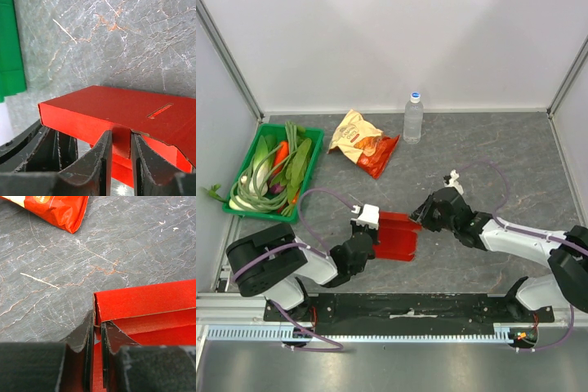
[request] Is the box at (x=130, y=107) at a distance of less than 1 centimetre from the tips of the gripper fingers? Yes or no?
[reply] no
